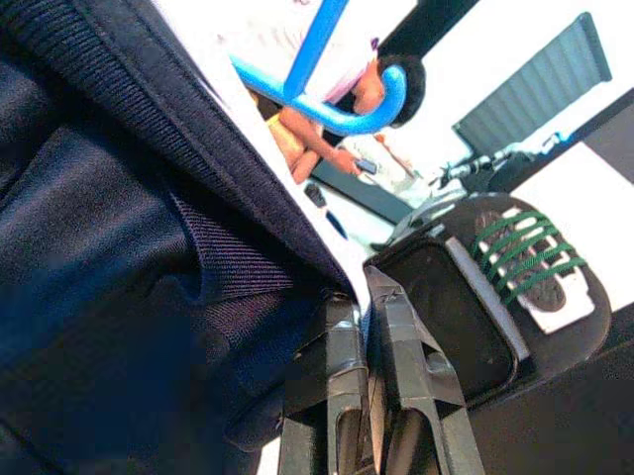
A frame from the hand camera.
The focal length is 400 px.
<question>Quick one: depth of the point at (29, 265)?
Options: 0.065 m | 0.092 m</question>
<answer>0.092 m</answer>
<question>From this vantage point, how far off is the point at (84, 96)?
Options: 0.035 m | 0.074 m</question>
<answer>0.074 m</answer>
<question>What's the 3D distance the point at (84, 96) to the point at (29, 265)?
Options: 0.028 m | 0.044 m | 0.018 m</question>
<answer>0.044 m</answer>
<question>What's the depth to the point at (17, 115)?
Options: 0.056 m | 0.079 m</question>
<answer>0.079 m</answer>
<question>depth from camera for the point at (508, 263)
Options: 0.823 m | 0.499 m</question>
<answer>0.823 m</answer>
